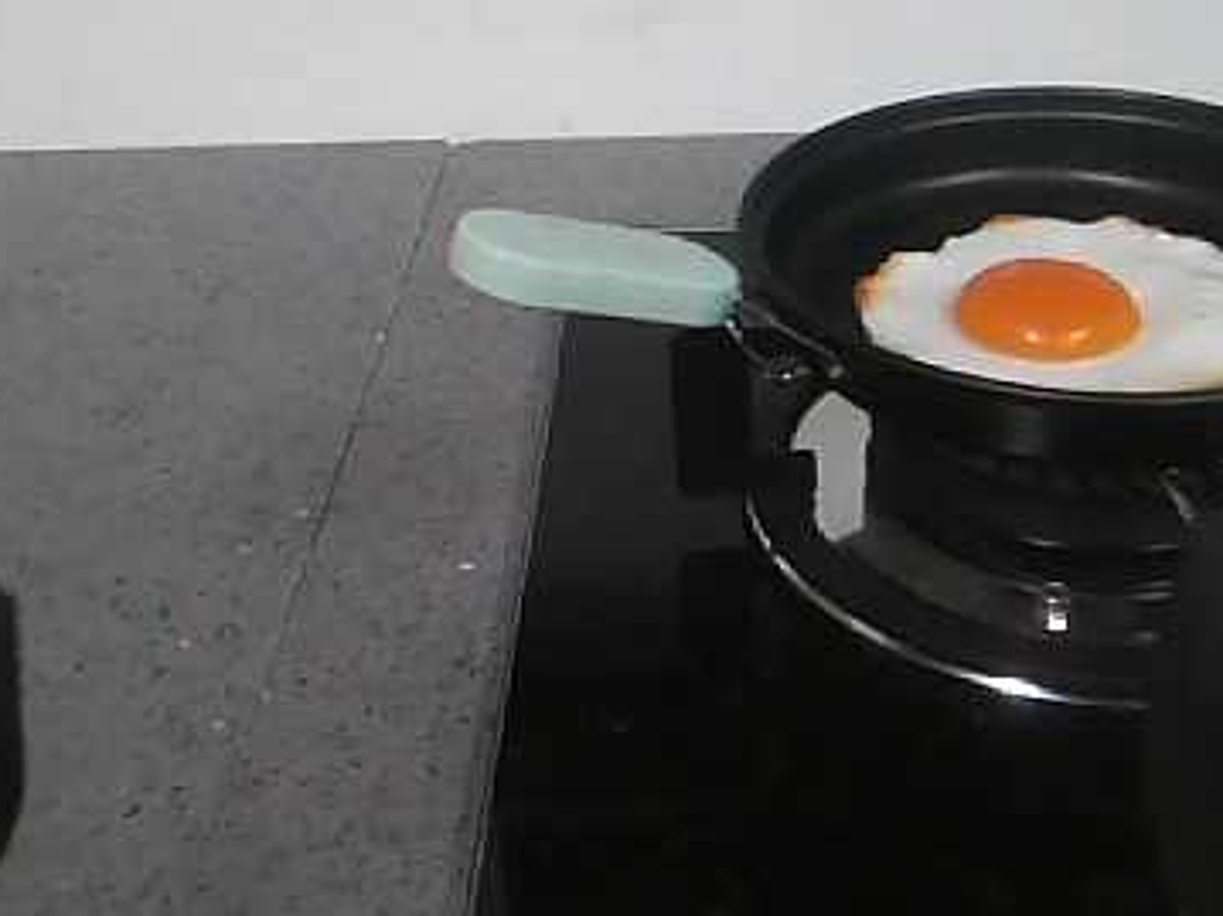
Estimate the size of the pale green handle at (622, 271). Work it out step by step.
True span ~ 6.3 cm
Edges: (455, 248), (738, 288)
Span in pixels = sqrt((738 - 455)**2 + (288 - 248)**2) = 286 px
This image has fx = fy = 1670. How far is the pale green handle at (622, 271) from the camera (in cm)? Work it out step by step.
Distance from the camera = focal length * true span / span in pixels = 1670 * 6.3 / 286 = 36.8 cm
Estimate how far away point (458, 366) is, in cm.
54.1
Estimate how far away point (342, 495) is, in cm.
47.9
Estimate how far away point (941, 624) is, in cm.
39.4
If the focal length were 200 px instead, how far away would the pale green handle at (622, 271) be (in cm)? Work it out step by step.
Distance from the camera = focal length * true span / span in pixels = 200 * 6.3 / 286 = 4.4 cm
